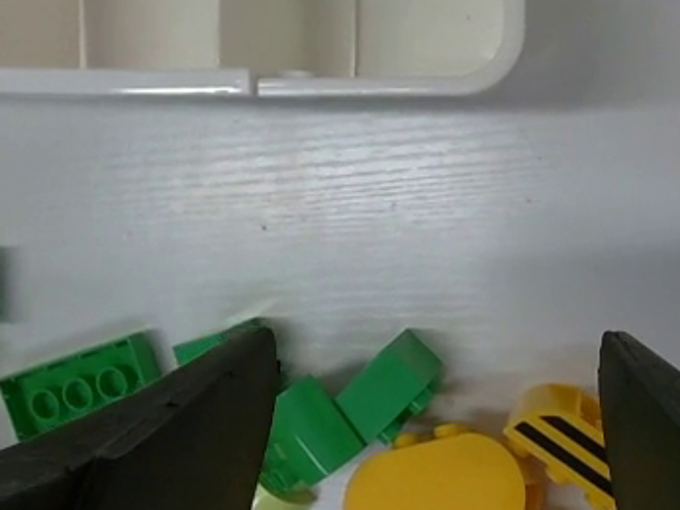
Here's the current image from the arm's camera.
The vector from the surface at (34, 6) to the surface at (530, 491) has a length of 24 cm.
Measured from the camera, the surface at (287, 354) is 30 cm away.
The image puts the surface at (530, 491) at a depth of 25 cm.
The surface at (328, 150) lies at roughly 29 cm from the camera.
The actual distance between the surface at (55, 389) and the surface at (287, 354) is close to 10 cm.
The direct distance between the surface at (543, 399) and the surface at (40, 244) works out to 21 cm.
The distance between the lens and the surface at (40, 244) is 33 cm.
